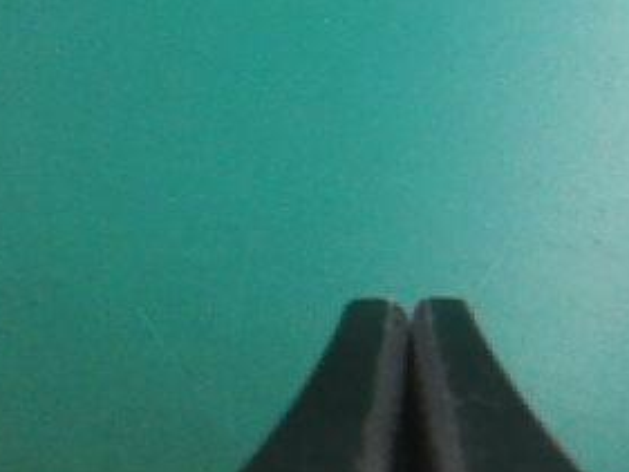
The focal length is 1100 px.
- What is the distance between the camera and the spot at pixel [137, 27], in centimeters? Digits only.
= 33.5
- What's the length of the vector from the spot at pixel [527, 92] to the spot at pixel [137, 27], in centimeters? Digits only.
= 12.4
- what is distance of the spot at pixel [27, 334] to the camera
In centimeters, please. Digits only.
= 34.8
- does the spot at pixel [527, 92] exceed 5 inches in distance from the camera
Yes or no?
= yes
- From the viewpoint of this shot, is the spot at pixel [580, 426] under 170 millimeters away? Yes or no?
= no
